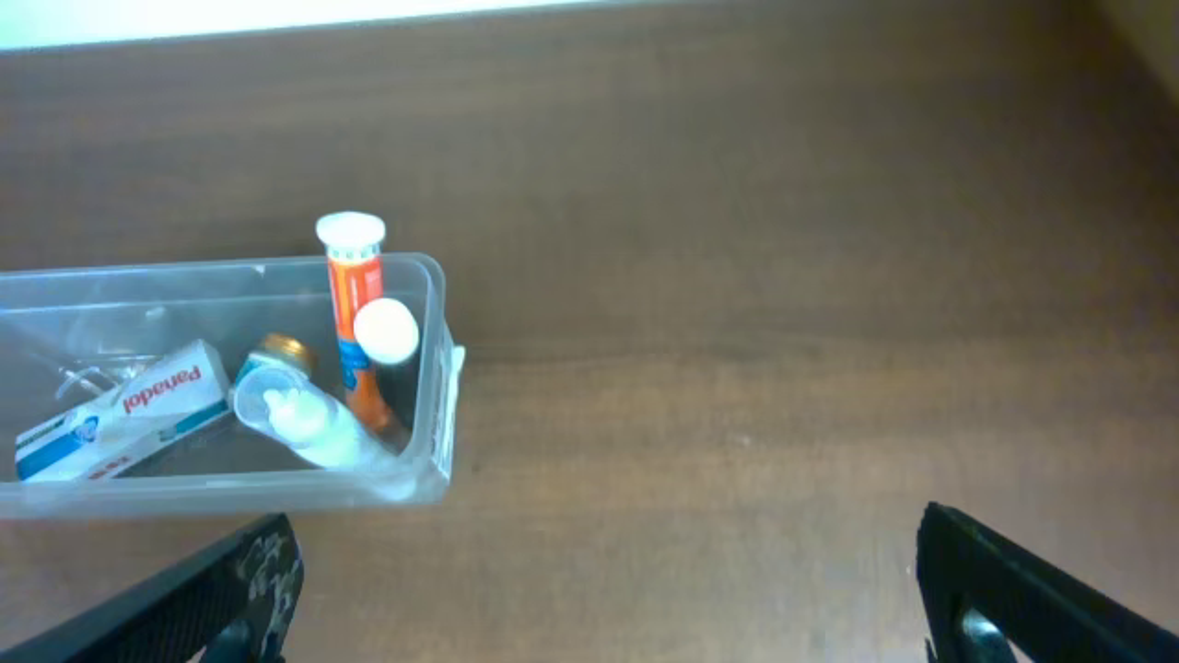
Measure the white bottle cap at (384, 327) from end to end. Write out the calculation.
Real size ≈ 3.4 cm
Edges: (372, 303), (402, 362)
Size in the image = √((402 - 372)² + (362 - 303)²) = 66 px
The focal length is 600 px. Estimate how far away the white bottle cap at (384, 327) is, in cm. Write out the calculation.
Depth = focal length × real size / size in the image = 600 × 3.4 / 66 = 30.9 cm
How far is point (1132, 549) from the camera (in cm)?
35.4
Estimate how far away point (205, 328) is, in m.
0.40
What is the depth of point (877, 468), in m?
0.38
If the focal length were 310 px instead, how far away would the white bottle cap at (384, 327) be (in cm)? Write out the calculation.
Depth = focal length × real size / size in the image = 310 × 3.4 / 66 = 16.0 cm
